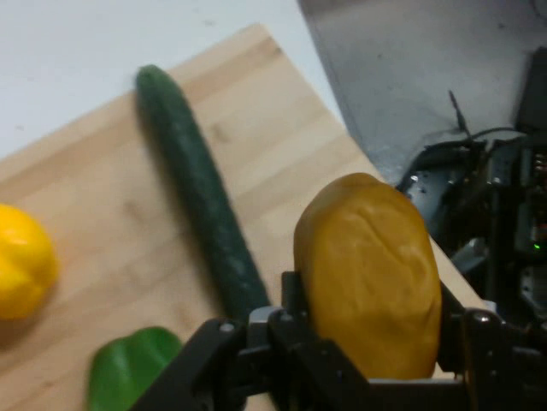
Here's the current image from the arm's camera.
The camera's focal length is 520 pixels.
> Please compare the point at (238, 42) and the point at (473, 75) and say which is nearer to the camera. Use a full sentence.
The nearer to the camera, of the point at (238, 42) and the point at (473, 75), is the point at (238, 42).
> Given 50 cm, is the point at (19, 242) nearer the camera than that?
yes
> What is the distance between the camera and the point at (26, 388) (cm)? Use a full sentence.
Seen from the camera, the point at (26, 388) lies at a depth of 36.9 cm.
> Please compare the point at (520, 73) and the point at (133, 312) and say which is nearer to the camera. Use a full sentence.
Of the point at (520, 73) and the point at (133, 312), the shallower in depth is the point at (133, 312).
